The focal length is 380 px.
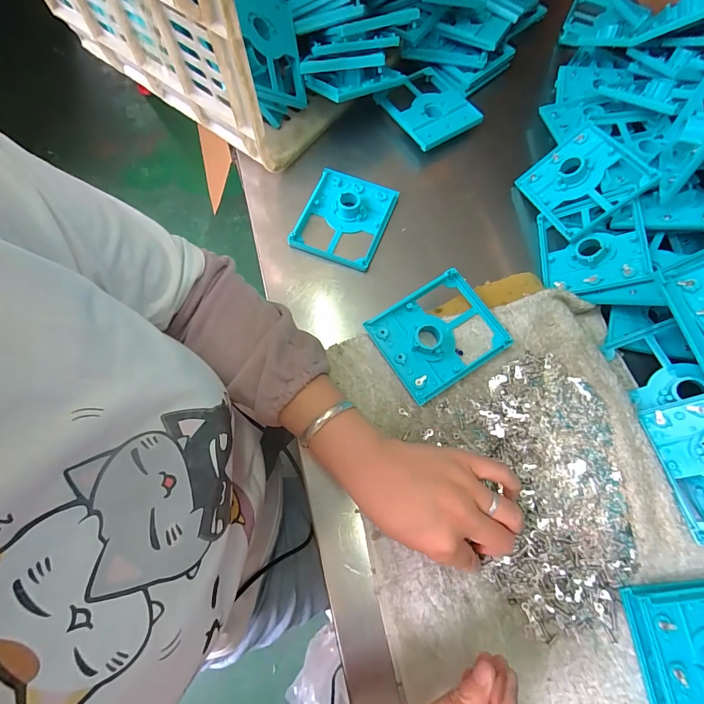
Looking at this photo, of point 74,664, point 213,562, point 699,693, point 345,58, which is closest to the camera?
point 74,664

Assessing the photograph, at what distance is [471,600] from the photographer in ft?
1.023

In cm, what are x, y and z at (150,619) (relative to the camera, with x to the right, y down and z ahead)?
(-10.3, 13.7, 19.3)

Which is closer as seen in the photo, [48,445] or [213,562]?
[48,445]

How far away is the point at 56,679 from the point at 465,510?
234 mm

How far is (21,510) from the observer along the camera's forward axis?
0.528 ft

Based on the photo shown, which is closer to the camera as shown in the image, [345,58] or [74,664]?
[74,664]

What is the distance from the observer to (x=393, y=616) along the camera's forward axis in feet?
1.044

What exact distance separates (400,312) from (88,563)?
0.301m

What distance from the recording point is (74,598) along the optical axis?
0.175 meters

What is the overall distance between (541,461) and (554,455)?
1.2 centimetres

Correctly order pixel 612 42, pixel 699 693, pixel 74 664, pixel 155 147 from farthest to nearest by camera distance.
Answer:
pixel 155 147 > pixel 612 42 > pixel 699 693 > pixel 74 664

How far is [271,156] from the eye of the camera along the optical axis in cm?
44.4

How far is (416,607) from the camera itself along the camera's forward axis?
1.030 feet

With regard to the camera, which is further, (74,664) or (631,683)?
(631,683)

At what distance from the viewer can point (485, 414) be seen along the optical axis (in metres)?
0.360

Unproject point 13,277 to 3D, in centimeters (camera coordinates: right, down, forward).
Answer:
(-15.0, -3.3, 16.8)

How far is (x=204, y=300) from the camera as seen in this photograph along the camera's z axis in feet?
0.982

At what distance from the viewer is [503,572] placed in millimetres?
317

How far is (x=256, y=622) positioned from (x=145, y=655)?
0.323 meters

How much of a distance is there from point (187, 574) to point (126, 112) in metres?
1.865

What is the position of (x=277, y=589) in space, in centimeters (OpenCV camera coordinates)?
(-9.1, 29.1, 46.2)

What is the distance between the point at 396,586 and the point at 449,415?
155 mm
